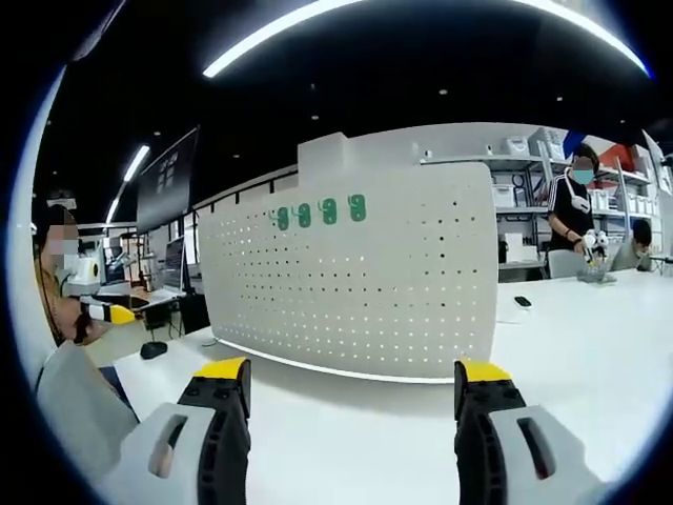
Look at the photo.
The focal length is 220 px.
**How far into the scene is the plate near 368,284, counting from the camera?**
The depth is 36.7cm.

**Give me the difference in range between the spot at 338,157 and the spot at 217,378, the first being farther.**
By about 277.2cm.

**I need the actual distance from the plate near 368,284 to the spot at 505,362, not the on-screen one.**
About 33.6cm.

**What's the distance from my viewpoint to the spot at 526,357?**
It's roughly 32.6cm from the lens.

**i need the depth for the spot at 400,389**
Approximately 33.6cm.

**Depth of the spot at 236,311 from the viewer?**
50.6cm or so.

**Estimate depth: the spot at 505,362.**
I'd say 33.6cm.

